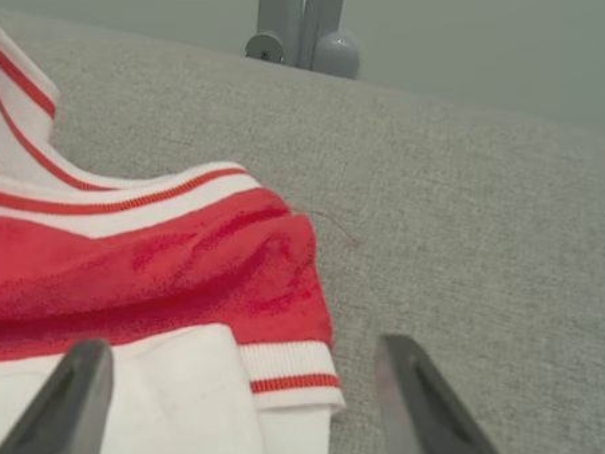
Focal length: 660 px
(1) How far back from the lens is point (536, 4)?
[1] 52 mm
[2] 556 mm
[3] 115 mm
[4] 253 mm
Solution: 2
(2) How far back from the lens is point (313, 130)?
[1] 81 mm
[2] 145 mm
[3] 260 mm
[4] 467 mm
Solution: 3
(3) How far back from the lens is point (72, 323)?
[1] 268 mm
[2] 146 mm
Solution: 2
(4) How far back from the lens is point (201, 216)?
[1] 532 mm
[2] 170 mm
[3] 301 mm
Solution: 2
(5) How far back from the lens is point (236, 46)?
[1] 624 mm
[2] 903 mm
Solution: 1
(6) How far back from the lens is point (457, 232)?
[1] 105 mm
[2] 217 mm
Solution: 2
